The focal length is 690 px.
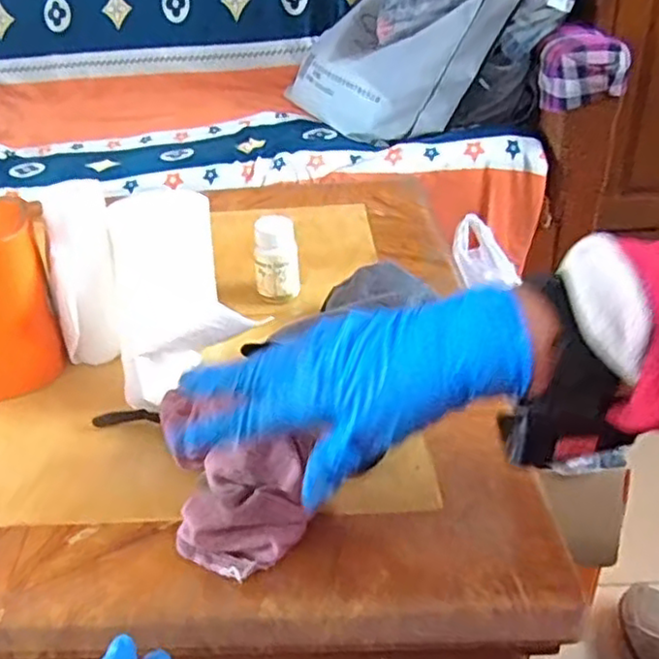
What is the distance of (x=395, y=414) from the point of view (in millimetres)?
385

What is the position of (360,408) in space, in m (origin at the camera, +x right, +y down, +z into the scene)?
(0.016, 0.042, 0.384)

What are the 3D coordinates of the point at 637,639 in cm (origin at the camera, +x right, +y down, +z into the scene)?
(33.8, 33.9, 83.3)

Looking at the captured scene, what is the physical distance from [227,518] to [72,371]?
0.813 feet

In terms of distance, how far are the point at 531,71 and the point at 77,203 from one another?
3.326 ft

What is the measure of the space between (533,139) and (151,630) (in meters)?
1.08

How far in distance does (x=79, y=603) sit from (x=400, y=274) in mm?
361

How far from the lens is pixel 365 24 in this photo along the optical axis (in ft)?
4.65

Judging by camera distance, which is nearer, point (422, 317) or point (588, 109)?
point (422, 317)

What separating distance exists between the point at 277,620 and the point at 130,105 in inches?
54.54

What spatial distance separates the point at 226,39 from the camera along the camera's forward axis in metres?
1.53

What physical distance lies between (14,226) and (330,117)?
889mm

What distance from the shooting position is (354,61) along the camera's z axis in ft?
4.26

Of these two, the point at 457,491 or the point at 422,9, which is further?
the point at 422,9

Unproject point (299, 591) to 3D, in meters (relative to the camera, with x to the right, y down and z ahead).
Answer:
(-0.019, 0.155, 0.429)

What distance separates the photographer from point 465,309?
0.39 metres

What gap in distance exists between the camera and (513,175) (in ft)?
4.11

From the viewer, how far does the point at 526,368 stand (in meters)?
0.37

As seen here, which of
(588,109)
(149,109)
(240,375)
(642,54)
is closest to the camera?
(240,375)

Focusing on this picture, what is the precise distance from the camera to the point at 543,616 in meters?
0.42

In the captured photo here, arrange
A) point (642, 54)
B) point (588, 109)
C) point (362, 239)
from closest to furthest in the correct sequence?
point (362, 239) < point (588, 109) < point (642, 54)

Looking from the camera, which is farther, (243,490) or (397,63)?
(397,63)

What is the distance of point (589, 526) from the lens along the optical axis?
0.78m
